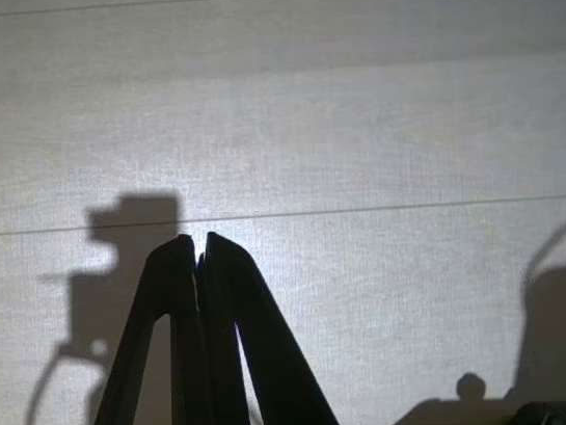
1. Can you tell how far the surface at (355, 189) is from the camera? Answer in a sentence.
The surface at (355, 189) sits 0.625 m from the camera.
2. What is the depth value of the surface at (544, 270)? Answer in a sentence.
The depth at the surface at (544, 270) is 0.650 m.
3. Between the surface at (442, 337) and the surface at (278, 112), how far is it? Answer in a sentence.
The actual distance between the surface at (278, 112) and the surface at (442, 337) is close to 0.244 m.
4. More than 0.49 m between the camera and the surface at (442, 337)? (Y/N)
Y
